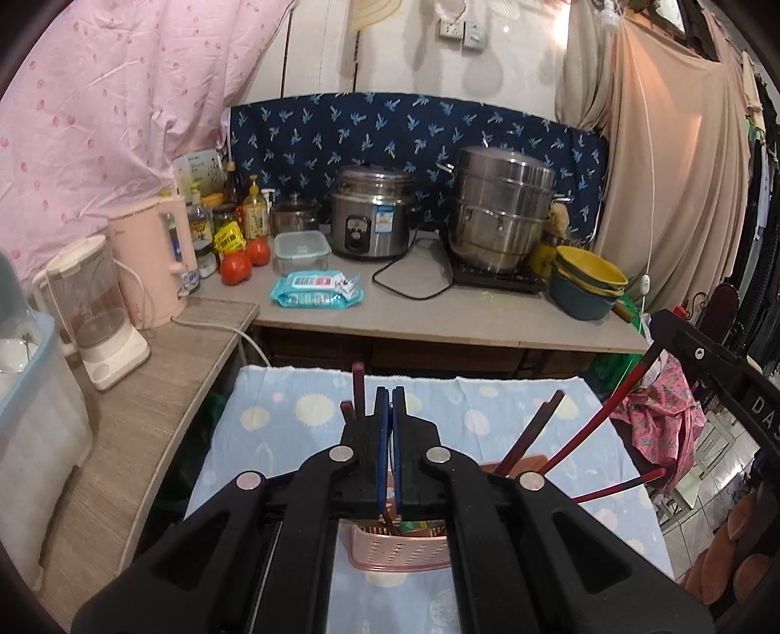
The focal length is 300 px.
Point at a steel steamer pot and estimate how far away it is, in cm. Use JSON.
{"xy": [502, 214], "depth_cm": 68.1}
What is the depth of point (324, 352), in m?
0.723
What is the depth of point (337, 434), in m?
0.403
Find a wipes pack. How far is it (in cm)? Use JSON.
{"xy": [317, 289], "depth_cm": 63.4}
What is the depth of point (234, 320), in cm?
53.2
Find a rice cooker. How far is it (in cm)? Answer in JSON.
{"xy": [370, 225], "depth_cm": 78.4}
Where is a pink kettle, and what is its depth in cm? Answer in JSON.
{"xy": [150, 263], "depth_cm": 42.7}
